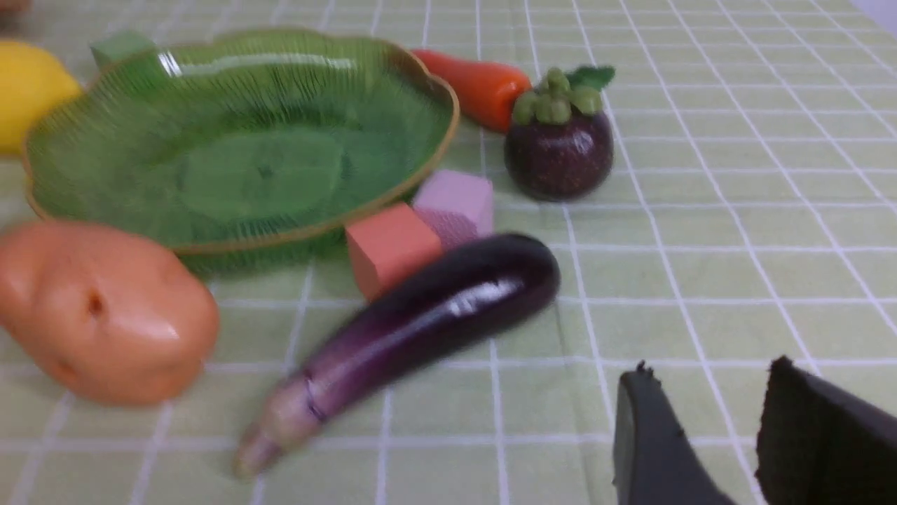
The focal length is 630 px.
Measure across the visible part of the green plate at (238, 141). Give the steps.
Real span ≈ 23.8 cm
Edges: (27, 188), (458, 110)
Span in pixels = √((458 - 27)² + (188 - 110)²) = 438 px
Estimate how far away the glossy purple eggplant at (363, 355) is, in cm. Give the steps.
Real span ≈ 14.9 cm
Edges: (257, 417), (549, 249)
Span in pixels = √((549 - 257)² + (417 - 249)²) = 337 px
Distance from the camera = focal length × real span / span in pixels = 630 × 14.9 / 337 = 27.9 cm
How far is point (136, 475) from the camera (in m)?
0.255
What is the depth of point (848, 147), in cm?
43.1
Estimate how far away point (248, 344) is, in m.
0.304
